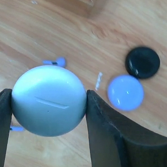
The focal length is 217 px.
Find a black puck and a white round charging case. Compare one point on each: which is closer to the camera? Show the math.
Black puck: at (142, 62), depth ≈ 30.0 cm
White round charging case: at (48, 100), depth ≈ 12.8 cm
Compare the depths: 12.8 < 30.0
Closer: white round charging case
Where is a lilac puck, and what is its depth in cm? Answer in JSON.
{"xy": [125, 92], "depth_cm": 29.2}
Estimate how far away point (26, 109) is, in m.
0.129
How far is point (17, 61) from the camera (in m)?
0.318
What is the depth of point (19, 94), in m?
0.129
